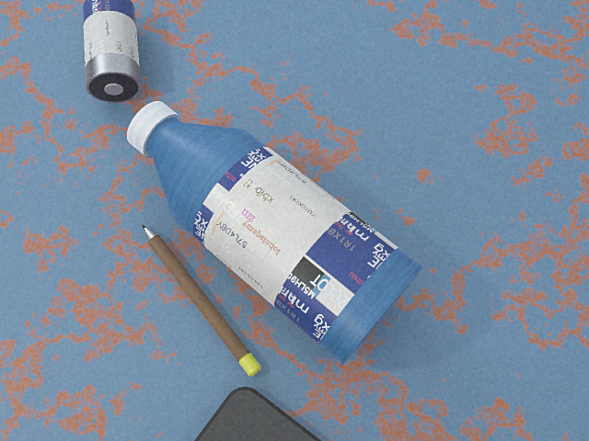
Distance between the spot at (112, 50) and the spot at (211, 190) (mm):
128mm
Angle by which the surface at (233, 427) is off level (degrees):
0 deg
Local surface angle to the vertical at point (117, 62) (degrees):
67 deg
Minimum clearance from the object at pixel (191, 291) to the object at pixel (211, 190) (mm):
17mm
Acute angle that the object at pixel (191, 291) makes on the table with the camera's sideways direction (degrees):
51 deg
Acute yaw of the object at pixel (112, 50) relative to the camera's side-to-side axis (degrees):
81 deg
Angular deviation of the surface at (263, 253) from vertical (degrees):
51 deg
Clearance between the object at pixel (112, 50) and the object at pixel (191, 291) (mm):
87mm
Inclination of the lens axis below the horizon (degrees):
69 deg
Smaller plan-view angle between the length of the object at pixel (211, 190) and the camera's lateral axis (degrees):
41 deg
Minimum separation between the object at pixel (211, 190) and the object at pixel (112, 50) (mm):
33mm
